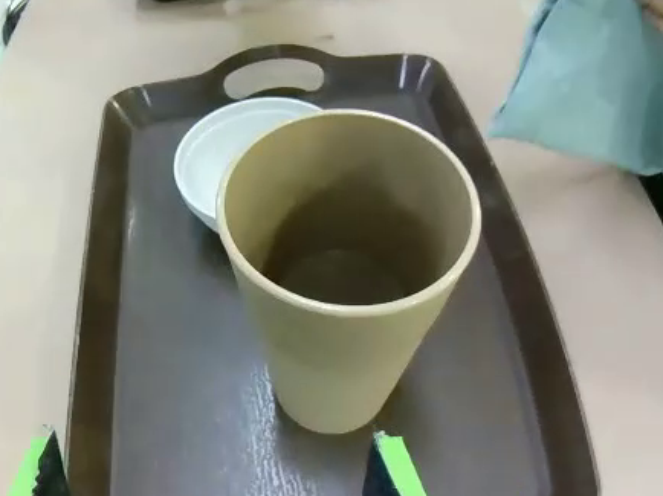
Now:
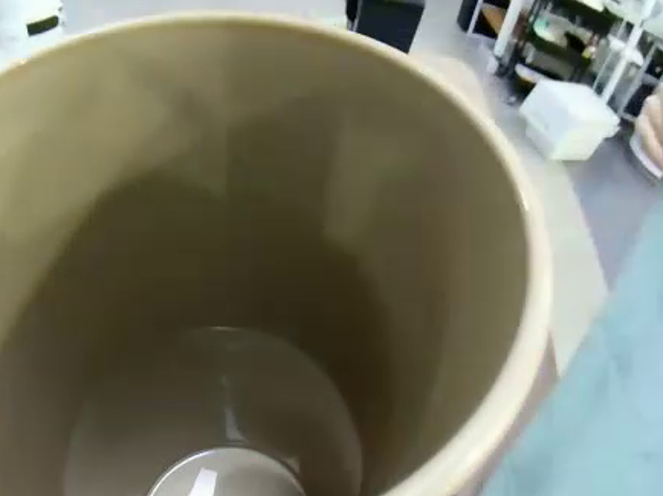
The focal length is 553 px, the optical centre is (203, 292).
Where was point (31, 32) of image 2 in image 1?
out of view
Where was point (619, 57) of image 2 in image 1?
out of view
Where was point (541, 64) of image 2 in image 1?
out of view
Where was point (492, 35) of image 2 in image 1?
out of view
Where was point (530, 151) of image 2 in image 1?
out of view
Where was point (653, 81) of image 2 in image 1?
out of view
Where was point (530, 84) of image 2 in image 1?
out of view
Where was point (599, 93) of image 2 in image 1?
out of view
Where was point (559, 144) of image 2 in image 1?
out of view
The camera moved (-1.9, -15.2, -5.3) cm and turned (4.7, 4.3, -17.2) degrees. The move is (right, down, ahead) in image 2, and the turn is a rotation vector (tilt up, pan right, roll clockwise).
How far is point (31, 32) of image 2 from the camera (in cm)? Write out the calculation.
Same point in image 1: out of view, so can't triangulate
Depth by eye ≈ 78.7 cm
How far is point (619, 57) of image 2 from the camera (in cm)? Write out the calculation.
Same point in image 1: out of view, so can't triangulate
Depth by eye ≈ 217.2 cm
